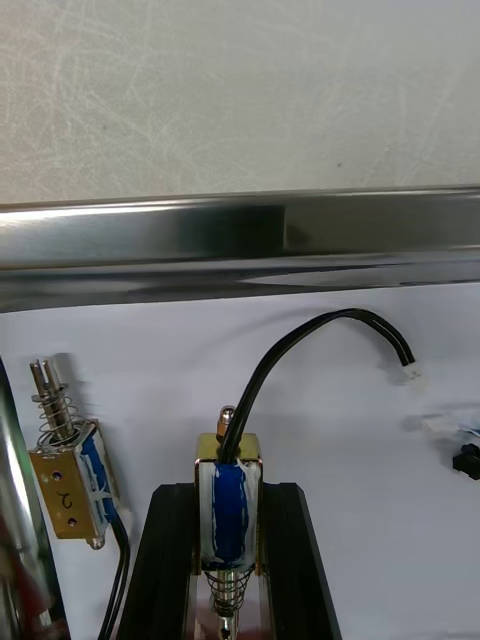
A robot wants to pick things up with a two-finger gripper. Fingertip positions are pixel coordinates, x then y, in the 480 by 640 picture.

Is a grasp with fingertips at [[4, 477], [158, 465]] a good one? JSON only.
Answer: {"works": true}

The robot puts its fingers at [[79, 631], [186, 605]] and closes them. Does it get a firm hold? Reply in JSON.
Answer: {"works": false, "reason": "misses"}

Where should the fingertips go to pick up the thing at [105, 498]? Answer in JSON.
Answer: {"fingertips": [[22, 484], [145, 464]]}

